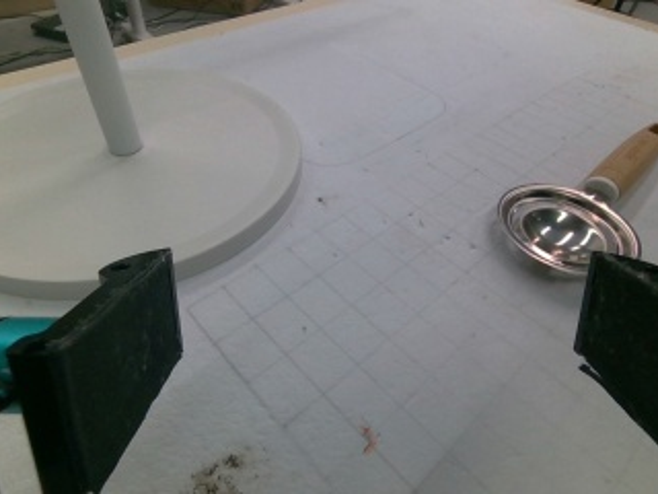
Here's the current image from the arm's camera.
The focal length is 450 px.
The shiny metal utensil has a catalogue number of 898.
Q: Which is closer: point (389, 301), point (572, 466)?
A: point (572, 466)
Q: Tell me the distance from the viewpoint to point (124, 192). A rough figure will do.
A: about 24 centimeters
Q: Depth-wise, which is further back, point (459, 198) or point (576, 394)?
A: point (459, 198)
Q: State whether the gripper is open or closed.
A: It is open.
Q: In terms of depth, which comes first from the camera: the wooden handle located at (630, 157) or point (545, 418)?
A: point (545, 418)
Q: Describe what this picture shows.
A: A gripper's dark jaws are over a white surface with a faint pencil grid, with a round white base and pole on the left and a shiny metal utensil with a wooden handle on the right.
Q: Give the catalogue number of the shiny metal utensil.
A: 898
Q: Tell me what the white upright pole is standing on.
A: The white pole is standing on a round white base.
